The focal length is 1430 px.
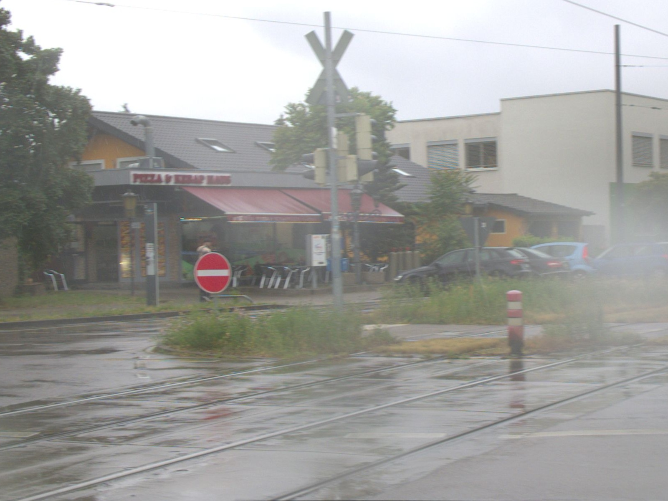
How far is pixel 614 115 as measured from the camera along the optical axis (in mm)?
74631

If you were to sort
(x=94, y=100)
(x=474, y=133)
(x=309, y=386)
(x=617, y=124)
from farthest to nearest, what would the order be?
(x=474, y=133), (x=617, y=124), (x=94, y=100), (x=309, y=386)

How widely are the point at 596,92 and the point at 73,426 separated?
6575 centimetres

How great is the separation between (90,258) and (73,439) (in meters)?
37.5

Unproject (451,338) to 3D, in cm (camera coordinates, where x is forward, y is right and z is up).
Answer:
(2077, 171, -127)

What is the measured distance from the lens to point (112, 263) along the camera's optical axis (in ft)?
179

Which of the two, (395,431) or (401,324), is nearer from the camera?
(395,431)

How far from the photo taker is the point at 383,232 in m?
55.1

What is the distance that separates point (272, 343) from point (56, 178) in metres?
20.8

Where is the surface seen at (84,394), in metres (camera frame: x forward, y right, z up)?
(14.91, -2.59, -1.49)

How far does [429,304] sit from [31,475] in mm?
16348

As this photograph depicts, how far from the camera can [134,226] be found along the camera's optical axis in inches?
1917

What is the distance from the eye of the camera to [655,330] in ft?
73.4

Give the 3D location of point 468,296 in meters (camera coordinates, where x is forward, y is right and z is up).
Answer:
(26.87, 2.52, -0.86)

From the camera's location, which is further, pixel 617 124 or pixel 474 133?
pixel 474 133

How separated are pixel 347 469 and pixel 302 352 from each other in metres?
9.64

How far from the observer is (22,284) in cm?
4507

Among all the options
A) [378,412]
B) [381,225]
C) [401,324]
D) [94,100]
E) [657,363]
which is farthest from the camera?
[381,225]

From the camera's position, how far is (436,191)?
55.0 meters

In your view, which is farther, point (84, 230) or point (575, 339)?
point (84, 230)

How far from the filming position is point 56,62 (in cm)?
4023

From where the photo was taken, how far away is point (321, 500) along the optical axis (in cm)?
853

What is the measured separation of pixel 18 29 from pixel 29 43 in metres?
0.68
